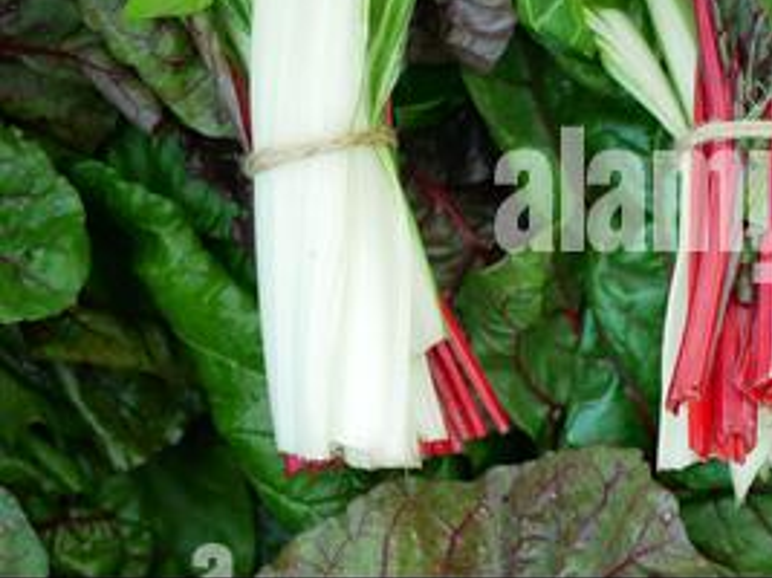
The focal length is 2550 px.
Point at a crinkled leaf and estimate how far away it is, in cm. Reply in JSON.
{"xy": [510, 524], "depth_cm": 110.0}
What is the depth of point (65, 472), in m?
1.12
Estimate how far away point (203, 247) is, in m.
1.11
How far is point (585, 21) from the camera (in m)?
1.05
